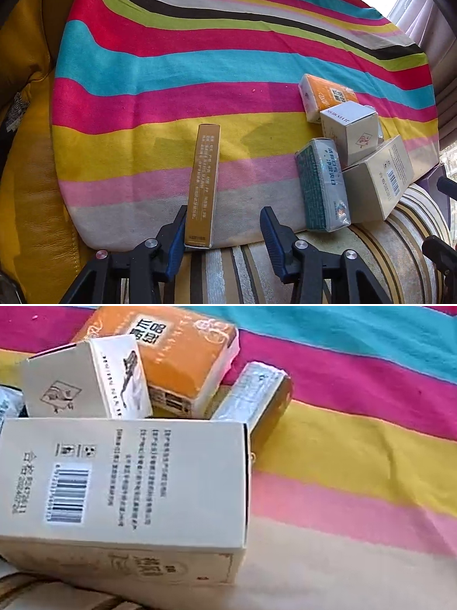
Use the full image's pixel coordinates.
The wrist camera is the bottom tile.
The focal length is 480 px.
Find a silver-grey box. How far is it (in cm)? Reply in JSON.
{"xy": [254, 391], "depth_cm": 20.7}
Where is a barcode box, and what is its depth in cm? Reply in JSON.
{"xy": [123, 492], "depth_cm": 16.3}
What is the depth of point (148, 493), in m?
0.162
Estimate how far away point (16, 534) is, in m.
0.158
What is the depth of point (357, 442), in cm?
22.5
